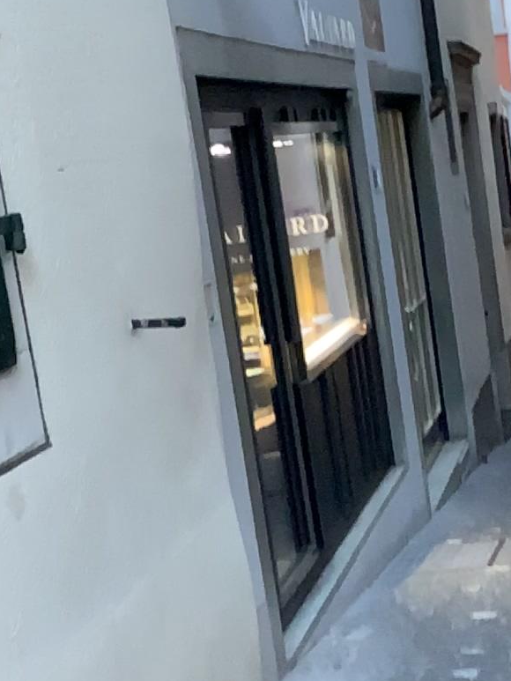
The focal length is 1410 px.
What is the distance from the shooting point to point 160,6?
11.4 feet

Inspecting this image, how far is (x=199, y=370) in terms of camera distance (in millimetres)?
3503

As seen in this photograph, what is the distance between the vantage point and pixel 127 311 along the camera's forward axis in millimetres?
3084

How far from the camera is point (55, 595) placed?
8.62 feet

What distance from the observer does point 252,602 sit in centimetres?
392

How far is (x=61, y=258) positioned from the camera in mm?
2795
